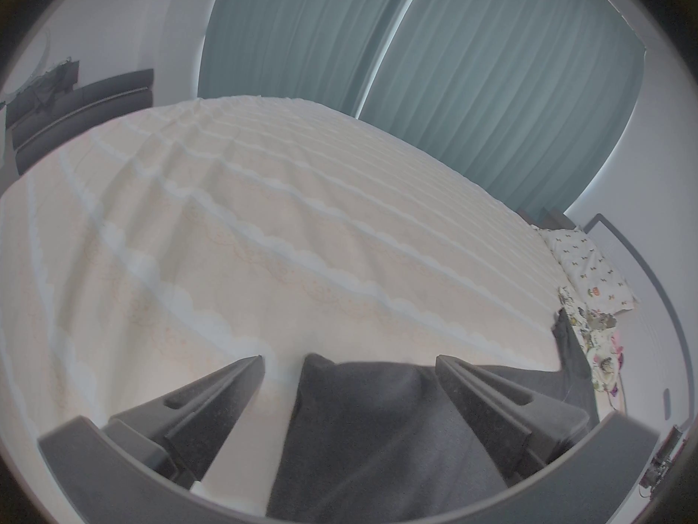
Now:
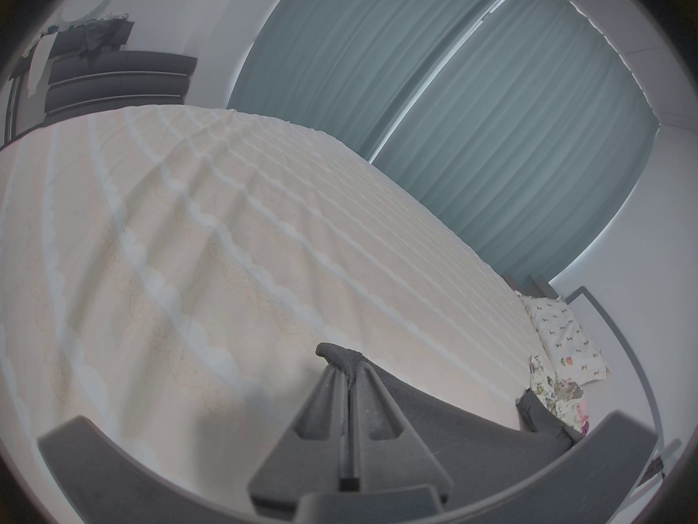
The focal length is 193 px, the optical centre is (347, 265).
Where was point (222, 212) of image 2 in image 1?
[199, 181]
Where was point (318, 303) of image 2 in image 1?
[318, 247]
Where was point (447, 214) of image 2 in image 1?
[447, 157]
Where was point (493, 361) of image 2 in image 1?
[523, 293]
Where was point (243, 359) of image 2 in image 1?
[236, 318]
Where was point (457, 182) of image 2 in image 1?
[451, 122]
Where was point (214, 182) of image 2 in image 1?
[189, 159]
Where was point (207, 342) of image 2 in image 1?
[194, 306]
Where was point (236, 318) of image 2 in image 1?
[223, 276]
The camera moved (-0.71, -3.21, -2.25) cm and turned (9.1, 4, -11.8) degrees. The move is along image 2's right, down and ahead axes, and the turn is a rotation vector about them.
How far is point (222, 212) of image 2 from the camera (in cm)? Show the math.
Same point in image 1: (199, 181)
Lens distortion: too large to triangulate
Estimated depth ≈ 18.1 cm
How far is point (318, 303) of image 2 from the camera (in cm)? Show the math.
Same point in image 1: (318, 247)
Lens distortion: small
Corrected for the turn = (318, 247) rotated by (-9.1, -4, 11.8) degrees = (305, 270)
Parallax in y = 270 - 303 = -33 px
Pixels from centre = 270 - 265 = 5 px
Depth = (focal length * move down - pixels from centre * move ahead) / parallax = (193 * (-3.21) - 5 * (-2.25)) / (-33) = (-619.53 - (-11.25)) / (-33) = -608.28 / (-33) = 18.4 cm
